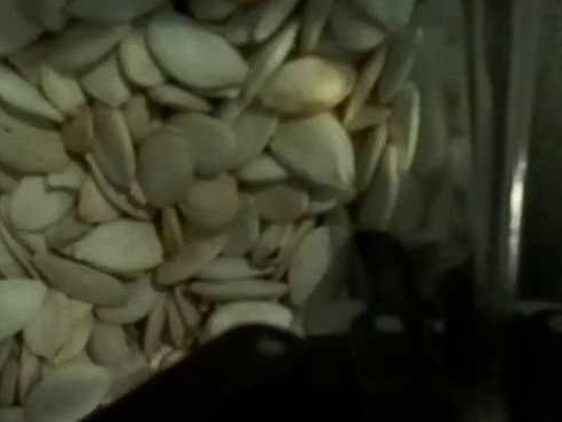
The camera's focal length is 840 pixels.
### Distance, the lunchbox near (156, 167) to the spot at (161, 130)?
0.8 centimeters.

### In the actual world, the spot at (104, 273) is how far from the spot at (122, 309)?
1.0 centimeters.

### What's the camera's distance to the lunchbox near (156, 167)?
18.6 centimeters.

